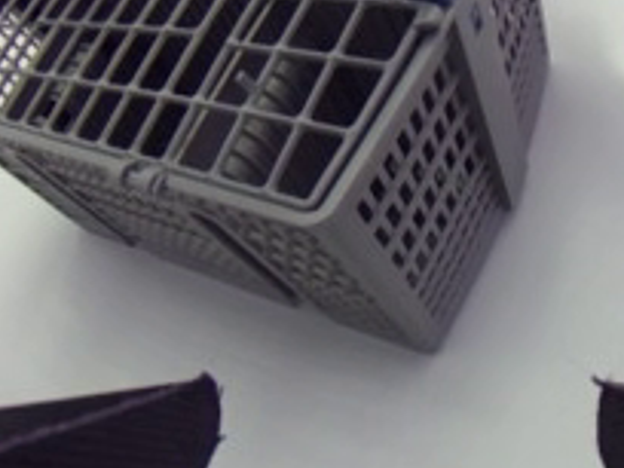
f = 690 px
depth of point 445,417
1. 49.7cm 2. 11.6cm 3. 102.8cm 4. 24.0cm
4

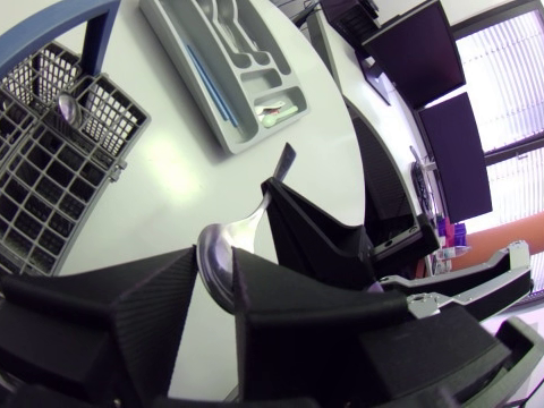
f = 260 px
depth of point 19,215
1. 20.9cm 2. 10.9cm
2

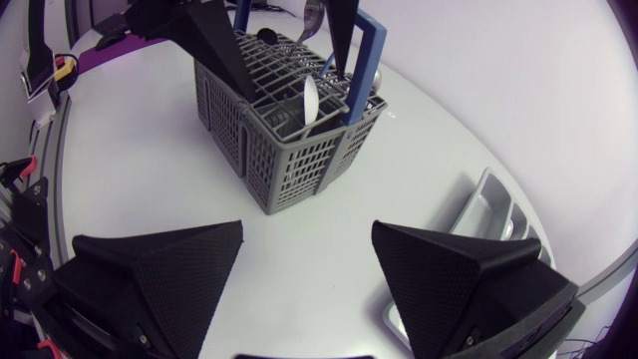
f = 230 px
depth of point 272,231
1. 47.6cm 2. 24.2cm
2

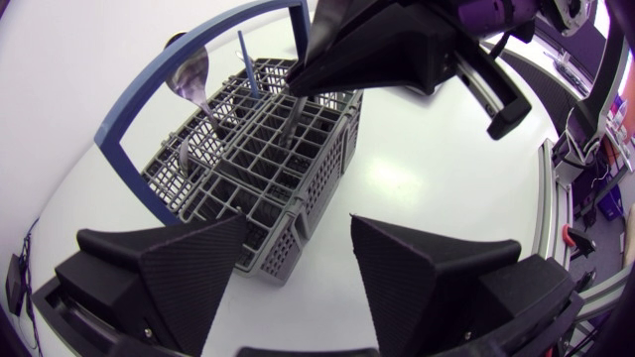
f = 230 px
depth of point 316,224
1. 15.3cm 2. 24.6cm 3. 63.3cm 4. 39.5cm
2

